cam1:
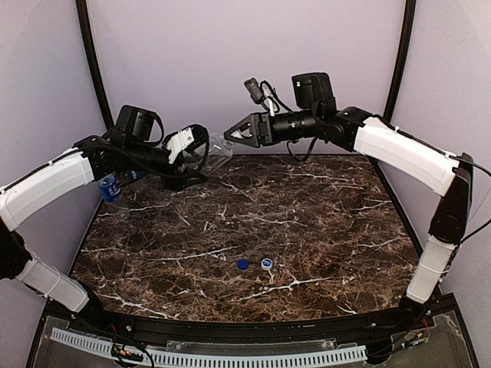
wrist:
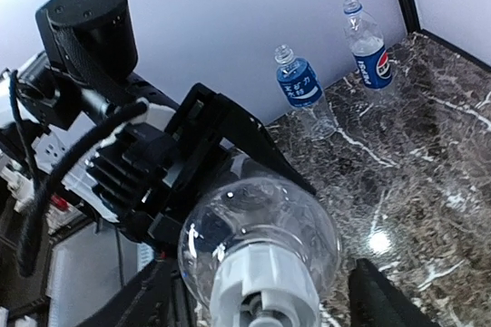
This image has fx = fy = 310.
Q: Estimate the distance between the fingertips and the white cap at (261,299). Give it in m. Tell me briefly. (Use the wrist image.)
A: Approximately 0.024 metres.
